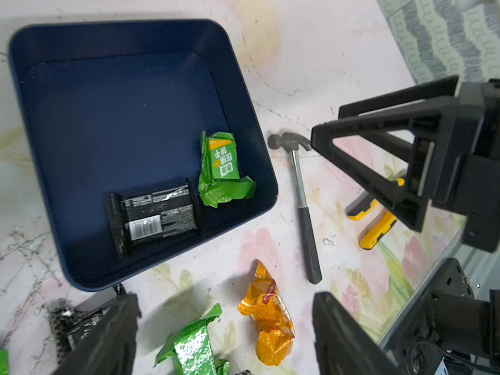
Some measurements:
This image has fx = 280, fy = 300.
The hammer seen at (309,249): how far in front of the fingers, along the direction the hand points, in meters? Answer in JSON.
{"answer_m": 0.178}

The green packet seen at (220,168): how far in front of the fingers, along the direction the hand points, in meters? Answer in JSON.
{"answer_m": 0.179}

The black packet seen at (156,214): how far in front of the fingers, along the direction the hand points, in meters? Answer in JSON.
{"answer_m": 0.135}

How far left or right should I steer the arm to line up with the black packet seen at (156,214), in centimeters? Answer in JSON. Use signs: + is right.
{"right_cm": -6.1}

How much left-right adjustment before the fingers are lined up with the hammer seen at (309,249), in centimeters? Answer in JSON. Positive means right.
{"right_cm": 9.9}

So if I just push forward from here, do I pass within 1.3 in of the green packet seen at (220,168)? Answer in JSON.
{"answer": false}

